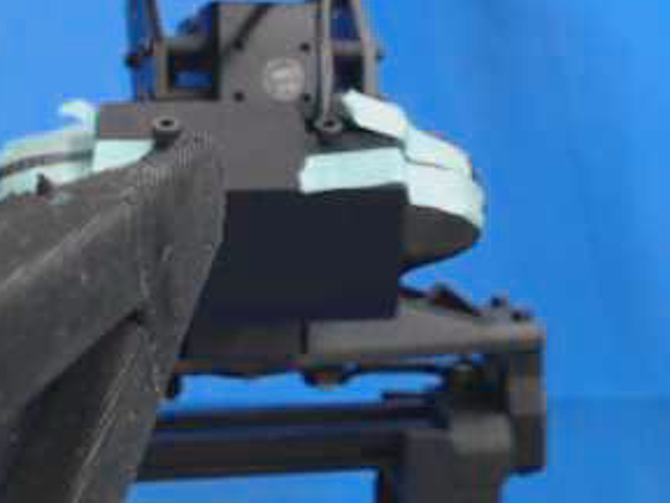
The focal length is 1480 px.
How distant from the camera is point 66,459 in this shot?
13.7cm

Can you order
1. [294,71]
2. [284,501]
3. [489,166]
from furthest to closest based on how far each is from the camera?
1. [489,166]
2. [284,501]
3. [294,71]

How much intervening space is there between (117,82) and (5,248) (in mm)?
472

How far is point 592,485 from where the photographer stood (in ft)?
1.548

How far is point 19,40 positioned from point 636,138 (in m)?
0.250

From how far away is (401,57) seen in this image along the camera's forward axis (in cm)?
60.2

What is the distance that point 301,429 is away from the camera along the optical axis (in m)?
0.332

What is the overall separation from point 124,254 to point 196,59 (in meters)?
0.210

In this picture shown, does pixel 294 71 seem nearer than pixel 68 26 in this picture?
Yes

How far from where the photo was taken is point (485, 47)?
608 millimetres

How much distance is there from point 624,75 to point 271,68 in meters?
0.299

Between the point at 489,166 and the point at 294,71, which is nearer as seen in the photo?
the point at 294,71

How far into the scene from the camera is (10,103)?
580 millimetres

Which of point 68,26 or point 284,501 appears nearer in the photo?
point 284,501

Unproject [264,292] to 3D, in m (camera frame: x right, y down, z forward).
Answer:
(-0.014, 0.008, 0.293)

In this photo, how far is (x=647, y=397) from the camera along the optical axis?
0.494m

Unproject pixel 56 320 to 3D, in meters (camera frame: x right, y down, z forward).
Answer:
(-0.022, 0.005, 0.122)

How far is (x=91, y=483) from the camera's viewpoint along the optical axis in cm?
13.6

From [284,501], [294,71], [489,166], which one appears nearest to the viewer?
[294,71]

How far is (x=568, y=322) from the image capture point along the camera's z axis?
1.687ft

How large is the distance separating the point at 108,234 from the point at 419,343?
19.8cm

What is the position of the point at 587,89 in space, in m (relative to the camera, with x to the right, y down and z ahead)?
(0.102, -0.065, 0.594)

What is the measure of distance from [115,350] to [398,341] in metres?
0.183
